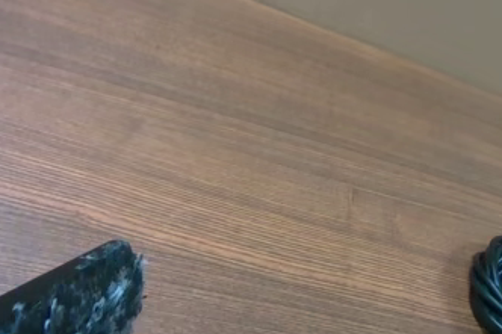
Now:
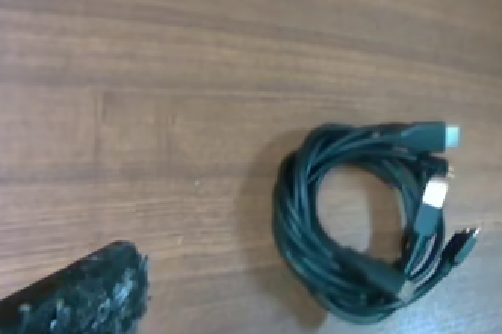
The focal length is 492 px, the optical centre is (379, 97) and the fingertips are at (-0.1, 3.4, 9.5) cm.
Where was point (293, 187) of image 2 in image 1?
[487, 267]
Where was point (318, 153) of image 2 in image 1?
out of view
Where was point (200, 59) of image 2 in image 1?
[410, 184]
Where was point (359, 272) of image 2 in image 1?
out of view
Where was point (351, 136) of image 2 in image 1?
out of view
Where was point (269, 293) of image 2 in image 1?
out of view
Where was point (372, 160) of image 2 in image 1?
out of view
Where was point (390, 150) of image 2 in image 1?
out of view
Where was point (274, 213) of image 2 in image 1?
[472, 290]
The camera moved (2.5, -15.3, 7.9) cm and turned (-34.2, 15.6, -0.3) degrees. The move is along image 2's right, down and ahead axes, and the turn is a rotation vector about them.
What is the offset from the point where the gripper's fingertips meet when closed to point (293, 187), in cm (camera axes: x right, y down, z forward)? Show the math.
Same point in image 1: (487, 267)
Lens distortion: small
With the camera's turn undone = (487, 267) rotated by (34.2, -15.6, 0.3) degrees = (346, -38)
Parallax in y = -38 − 187 = -225 px
Pixels from centre = -38 − 97 = -135 px
Depth = (focal length × move down − pixels from centre × move ahead) ÷ parallax = (492 × (-15.3) − (-135) × 7.9) ÷ (-225) = (-7527.6 − (-1066.5)) ÷ (-225) = -6461.1 ÷ (-225) = 28.7 cm
Right of the camera = (x − centre x) × depth ÷ focal length = (293 − 379) × 28.7 ÷ 492 = -5.0 cm
Down from the camera = (y − centre y) × depth ÷ focal length = (187 − 97) × 28.7 ÷ 492 = 5.2 cm
From the fingertips = (right, down, depth) − fingertips = (-5.0, 5.2, 28.7) − (-0.1, 3.4, 9.5) = (-4.9, 1.8, 19.2) cm
Is that point where the fingertips would close? no
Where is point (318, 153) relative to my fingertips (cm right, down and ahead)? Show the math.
Same point in image 1: out of view, so can't triangulate
Depth by eye ≈ 30.9 cm
Right of the camera = (x − centre x) × depth ÷ focal length = (318 − 379) × 30.9 ÷ 492 = -3.8 cm
Down from the camera = (y − centre y) × depth ÷ focal length = (153 − 97) × 30.9 ÷ 492 = 3.5 cm
From the fingertips = (right, down, depth) − fingertips = (-3.8, 3.5, 30.9) − (-0.1, 3.4, 9.5) = (-3.7, 0.1, 21.4) cm
Is that point where the fingertips would close? no
